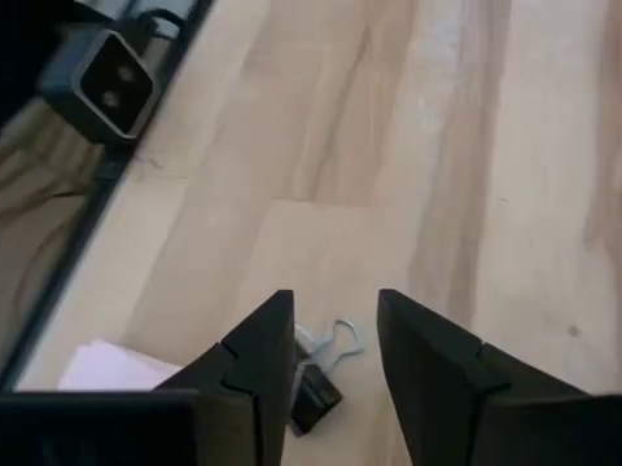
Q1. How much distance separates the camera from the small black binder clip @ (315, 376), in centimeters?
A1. It's about 15.3 cm away.

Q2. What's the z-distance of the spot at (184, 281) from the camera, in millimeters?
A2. Roughly 194 mm from the viewpoint.

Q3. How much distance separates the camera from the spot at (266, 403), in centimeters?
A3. I'd say 6.6 cm.

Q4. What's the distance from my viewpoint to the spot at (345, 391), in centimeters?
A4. About 15.5 cm from the camera.

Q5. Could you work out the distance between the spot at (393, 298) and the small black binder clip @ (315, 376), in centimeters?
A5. roughly 6.9 cm

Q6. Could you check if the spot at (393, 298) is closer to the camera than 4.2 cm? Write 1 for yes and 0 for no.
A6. 0

